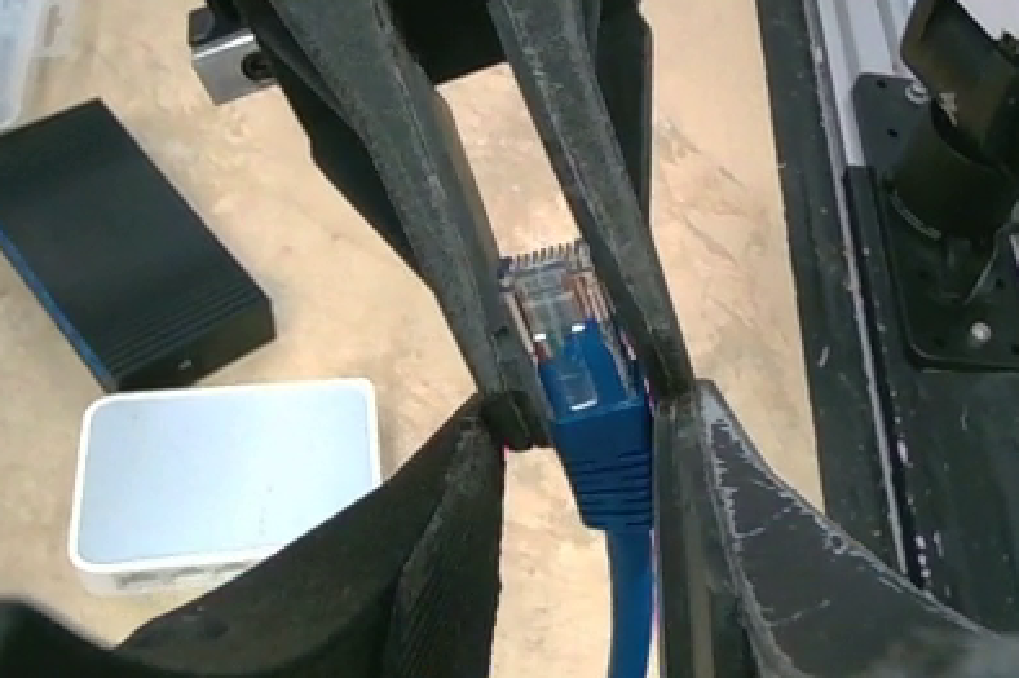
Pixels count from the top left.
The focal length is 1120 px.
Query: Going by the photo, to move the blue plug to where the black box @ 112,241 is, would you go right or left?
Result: left
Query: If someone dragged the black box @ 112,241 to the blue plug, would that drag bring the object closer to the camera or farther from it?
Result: closer
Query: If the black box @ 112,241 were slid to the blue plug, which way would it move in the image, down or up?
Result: down
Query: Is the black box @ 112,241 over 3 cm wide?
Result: yes
